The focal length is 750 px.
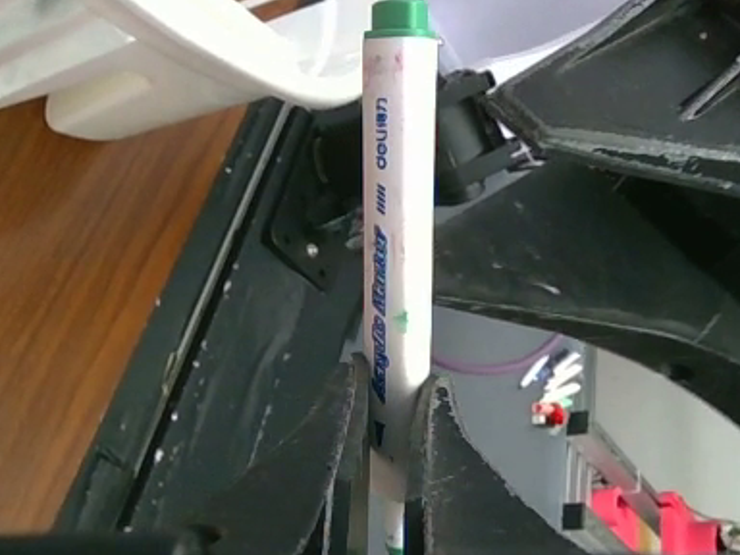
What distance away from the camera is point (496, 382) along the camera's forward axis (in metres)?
0.754

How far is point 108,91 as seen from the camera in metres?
0.356

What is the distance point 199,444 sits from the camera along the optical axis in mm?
440

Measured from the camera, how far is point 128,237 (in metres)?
0.433

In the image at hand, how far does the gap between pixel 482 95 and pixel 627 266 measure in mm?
318

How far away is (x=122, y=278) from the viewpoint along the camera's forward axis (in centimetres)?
42.5

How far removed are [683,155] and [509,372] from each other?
67.3 cm

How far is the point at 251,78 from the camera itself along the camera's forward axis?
0.298 meters

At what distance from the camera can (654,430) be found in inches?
94.75

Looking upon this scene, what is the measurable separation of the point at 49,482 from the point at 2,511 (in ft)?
0.077

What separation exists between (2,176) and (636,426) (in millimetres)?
2386

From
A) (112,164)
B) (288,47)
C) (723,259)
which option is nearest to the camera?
(723,259)

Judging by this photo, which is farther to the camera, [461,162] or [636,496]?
[636,496]

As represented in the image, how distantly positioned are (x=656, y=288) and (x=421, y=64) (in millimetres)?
92

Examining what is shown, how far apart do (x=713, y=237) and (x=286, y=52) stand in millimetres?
260

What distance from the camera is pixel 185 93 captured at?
341 millimetres

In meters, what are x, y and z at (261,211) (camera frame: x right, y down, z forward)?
(-0.073, -0.045, 0.517)

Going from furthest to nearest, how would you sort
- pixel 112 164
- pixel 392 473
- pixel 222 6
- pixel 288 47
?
pixel 112 164 → pixel 288 47 → pixel 222 6 → pixel 392 473

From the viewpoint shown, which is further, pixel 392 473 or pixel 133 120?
pixel 133 120

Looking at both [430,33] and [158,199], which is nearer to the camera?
[430,33]

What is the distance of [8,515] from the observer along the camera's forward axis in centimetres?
35.1

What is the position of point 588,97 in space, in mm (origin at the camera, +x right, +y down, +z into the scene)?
(39, -32, 129)

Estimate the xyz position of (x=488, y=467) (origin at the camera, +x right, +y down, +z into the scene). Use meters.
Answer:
(0.015, 0.024, 0.095)
